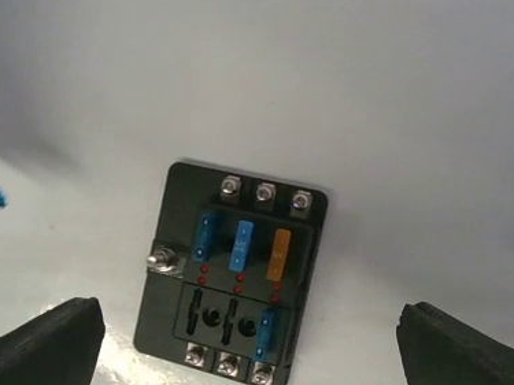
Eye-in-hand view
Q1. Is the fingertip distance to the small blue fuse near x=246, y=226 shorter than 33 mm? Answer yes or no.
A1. no

